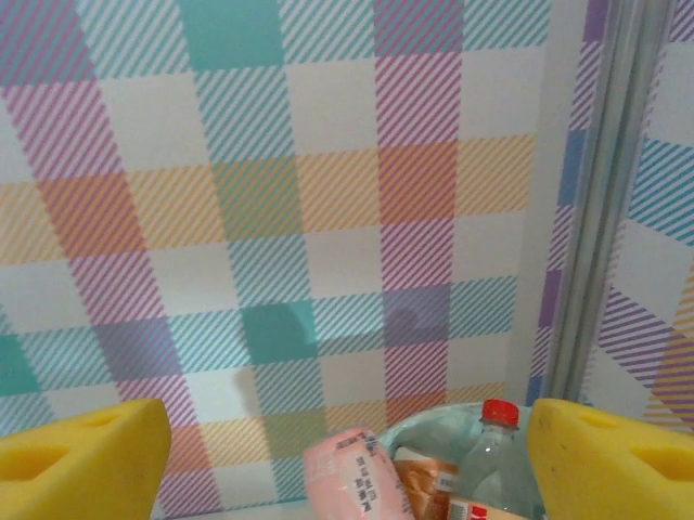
**To get the red-capped bottle at (x=496, y=450) more centred, should the arm rotate the camera a bit right?**
Yes.

**If motion from the red-capped bottle at (x=496, y=450)'s position to the pink bottle at (x=352, y=477)'s position continued one more equal step, would it end up to the right or left of the pink bottle at (x=352, y=477)?**
Left.

